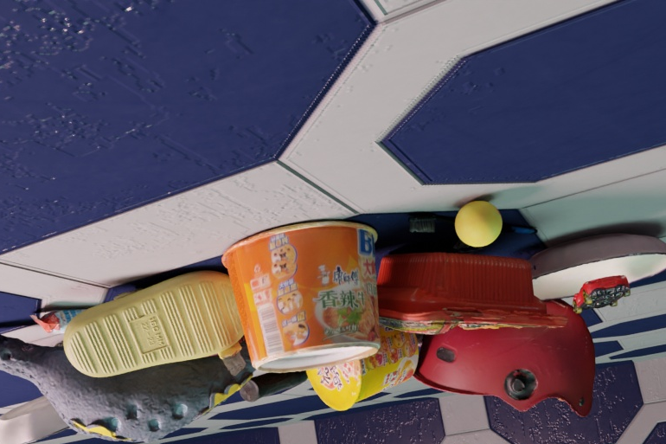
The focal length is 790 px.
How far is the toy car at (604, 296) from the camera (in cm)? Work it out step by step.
Edges: (573, 300), (630, 286)
Physical size ≈ 6.8 cm
Size in pixels = √((630 − 573)² + (300 − 286)²) = 59 px
Distance = focal length × physical size ÷ size in pixels = 790 × 6.8 ÷ 59 = 91.1 cm
